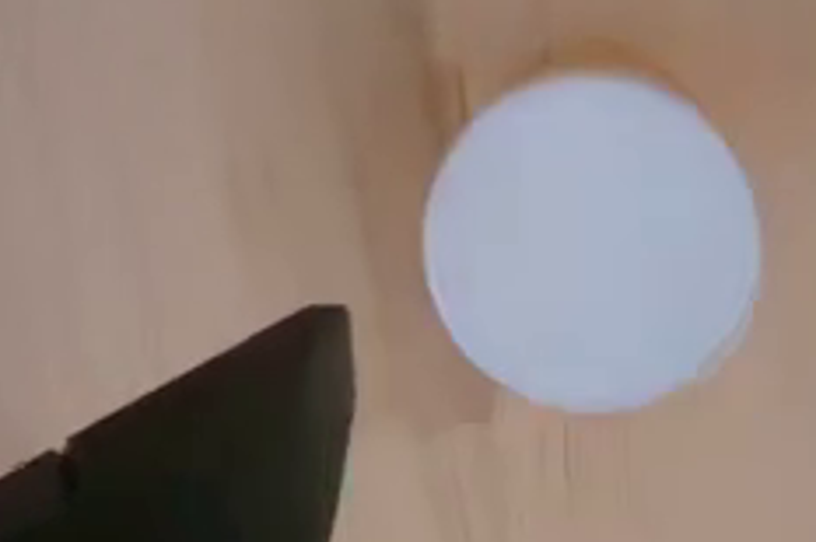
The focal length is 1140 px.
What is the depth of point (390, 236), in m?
0.221
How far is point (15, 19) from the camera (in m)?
0.214
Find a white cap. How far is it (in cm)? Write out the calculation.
Pixel: (590, 229)
Endpoints: (591, 75), (591, 410)
Apparent size = 410 − 75 = 335 px
Actual size ≈ 4.6 cm
Distance from the camera = focal length × actual size ÷ apparent size = 1140 × 4.6 ÷ 335 = 15.7 cm
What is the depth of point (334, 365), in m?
0.101
